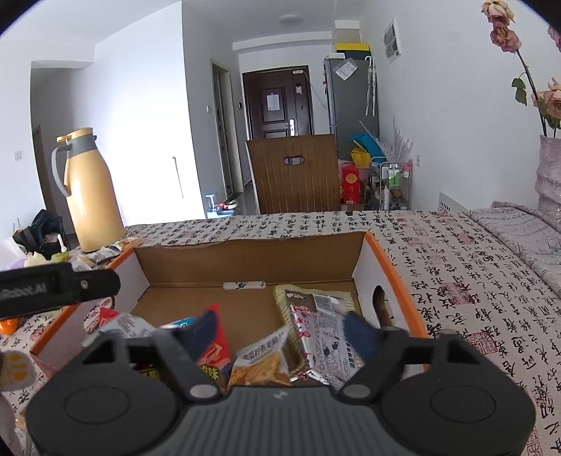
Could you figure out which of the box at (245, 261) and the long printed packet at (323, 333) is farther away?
the box
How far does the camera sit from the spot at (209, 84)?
2.71 m
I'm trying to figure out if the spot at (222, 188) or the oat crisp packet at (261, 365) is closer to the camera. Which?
the oat crisp packet at (261, 365)
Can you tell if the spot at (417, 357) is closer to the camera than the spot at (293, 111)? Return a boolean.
true
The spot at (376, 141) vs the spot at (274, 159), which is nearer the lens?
the spot at (274, 159)
